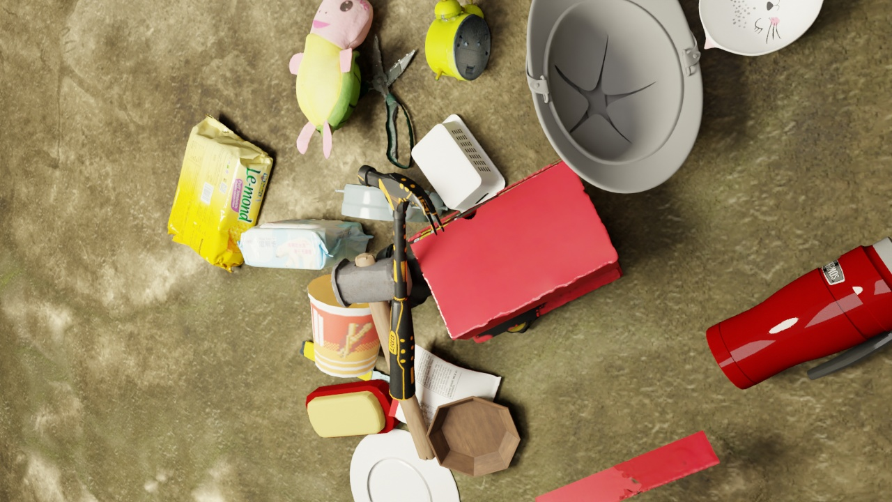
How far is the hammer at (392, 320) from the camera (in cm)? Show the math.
Edge pixels: (396, 245), (432, 458)
Real size parallel to the image plane ≈ 29.6 cm
Size in pixels = √((432 − 396)² + (458 − 245)²) = 216 px
Focal length ≈ 640 px
Distance = focal length × real size ÷ size in pixels = 640 × 29.6 ÷ 216 = 87.7 cm
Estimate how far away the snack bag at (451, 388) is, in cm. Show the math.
Edge pixels: (415, 385), (499, 385)
Real size parallel to the image plane ≈ 12.2 cm
Size in pixels = 499 − 415 = 84 px
Distance = focal length × real size ÷ size in pixels = 640 × 12.2 ÷ 84 = 93.0 cm
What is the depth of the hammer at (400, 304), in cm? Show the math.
Edge pixels: (369, 165), (405, 399)
Real size parallel to the image plane ≈ 28.1 cm
Size in pixels = √((405 − 369)² + (399 − 165)²) = 237 px
Distance = focal length × real size ÷ size in pixels = 640 × 28.1 ÷ 237 = 75.9 cm
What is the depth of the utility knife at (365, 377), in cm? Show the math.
Edge pixels: (301, 345), (388, 382)
Real size parallel to the image plane ≈ 15.3 cm
Size in pixels = √((388 − 301)² + (382 − 345)²) = 95 px
Distance = focal length × real size ÷ size in pixels = 640 × 15.3 ÷ 95 = 103.1 cm
